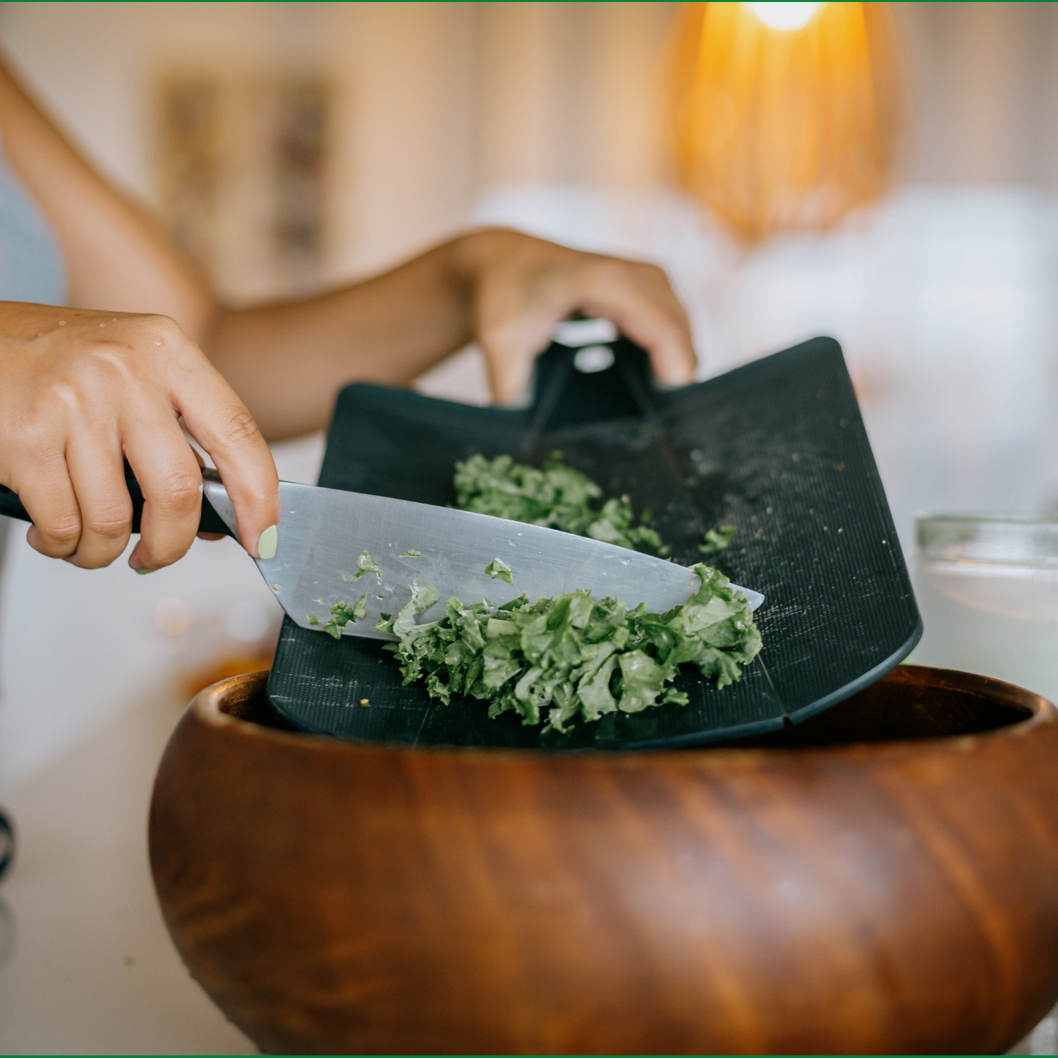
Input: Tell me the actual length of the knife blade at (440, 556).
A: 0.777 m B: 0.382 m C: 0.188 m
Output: C
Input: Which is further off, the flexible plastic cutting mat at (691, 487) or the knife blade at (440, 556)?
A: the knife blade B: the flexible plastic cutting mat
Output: B
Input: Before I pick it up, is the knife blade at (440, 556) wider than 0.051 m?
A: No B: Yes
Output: A
